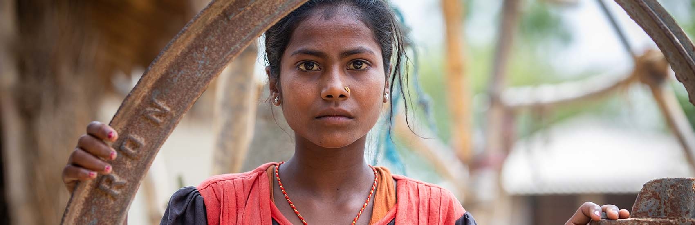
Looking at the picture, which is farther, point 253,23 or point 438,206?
point 438,206

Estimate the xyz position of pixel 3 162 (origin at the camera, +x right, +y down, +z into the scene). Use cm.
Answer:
(-223, 32, 402)

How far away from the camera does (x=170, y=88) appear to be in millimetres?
1093

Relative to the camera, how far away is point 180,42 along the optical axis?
1091 mm

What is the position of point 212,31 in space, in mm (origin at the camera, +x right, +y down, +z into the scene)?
(-239, -143, 1102)

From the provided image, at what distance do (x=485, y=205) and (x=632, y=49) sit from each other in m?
1.84

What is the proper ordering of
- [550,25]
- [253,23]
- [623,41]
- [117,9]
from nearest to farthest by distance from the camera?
[253,23], [623,41], [117,9], [550,25]

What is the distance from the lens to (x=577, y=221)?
52.0 inches

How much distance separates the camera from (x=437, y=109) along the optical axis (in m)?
18.4

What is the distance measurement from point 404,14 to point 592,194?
36.2ft

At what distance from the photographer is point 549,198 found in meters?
13.3

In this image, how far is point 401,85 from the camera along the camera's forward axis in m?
1.70

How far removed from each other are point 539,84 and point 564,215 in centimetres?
577

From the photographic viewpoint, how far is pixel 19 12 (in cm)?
401

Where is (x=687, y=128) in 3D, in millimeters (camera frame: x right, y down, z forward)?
(2113, 98, 3865)

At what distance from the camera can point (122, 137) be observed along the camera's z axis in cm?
109

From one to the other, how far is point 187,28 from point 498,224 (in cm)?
488

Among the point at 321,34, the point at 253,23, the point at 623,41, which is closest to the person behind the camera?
the point at 253,23

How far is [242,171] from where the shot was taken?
2439 millimetres

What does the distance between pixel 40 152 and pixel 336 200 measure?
3.18m

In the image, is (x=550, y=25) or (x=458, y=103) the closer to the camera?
(x=458, y=103)

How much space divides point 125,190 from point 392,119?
3.38ft

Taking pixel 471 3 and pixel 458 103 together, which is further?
pixel 471 3
